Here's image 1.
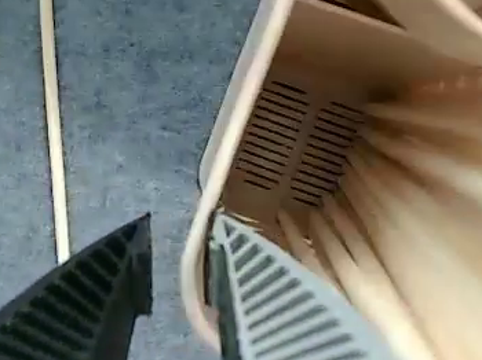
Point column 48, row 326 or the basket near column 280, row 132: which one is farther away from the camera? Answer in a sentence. For point column 48, row 326 versus the basket near column 280, row 132, the deeper object is the basket near column 280, row 132.
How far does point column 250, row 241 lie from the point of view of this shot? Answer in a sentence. Point column 250, row 241 lies at roughly 12.1 centimetres from the camera.
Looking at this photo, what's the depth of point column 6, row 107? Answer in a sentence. The depth of point column 6, row 107 is 26.8 centimetres.
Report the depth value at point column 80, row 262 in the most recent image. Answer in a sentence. Point column 80, row 262 in the most recent image appears at a camera distance of 11.4 centimetres.
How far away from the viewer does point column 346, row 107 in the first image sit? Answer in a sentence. From the lens, point column 346, row 107 in the first image is about 29.4 centimetres away.
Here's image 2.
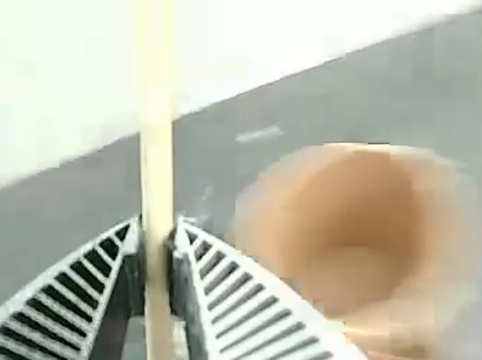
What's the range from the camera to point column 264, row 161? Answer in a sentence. From where the picture was taken, point column 264, row 161 is about 51.2 centimetres away.
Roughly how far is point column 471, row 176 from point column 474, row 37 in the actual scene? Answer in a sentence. The direct distance between point column 471, row 176 and point column 474, row 37 works out to 14.7 centimetres.
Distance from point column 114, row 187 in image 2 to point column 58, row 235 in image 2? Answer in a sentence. The direct distance between point column 58, row 235 in image 2 and point column 114, row 187 in image 2 works out to 6.2 centimetres.
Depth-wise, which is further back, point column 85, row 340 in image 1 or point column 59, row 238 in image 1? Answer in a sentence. Measured from the camera, the farther of point column 85, row 340 in image 1 and point column 59, row 238 in image 1 is point column 59, row 238 in image 1.
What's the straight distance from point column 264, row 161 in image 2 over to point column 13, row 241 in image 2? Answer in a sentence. The distance separating point column 264, row 161 in image 2 and point column 13, row 241 in image 2 is roughly 21.5 centimetres.
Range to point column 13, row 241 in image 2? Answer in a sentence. Point column 13, row 241 in image 2 has a depth from the camera of 49.9 centimetres.
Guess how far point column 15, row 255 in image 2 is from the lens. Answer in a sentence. The distance from the camera to point column 15, row 255 in image 2 is 49.1 centimetres.
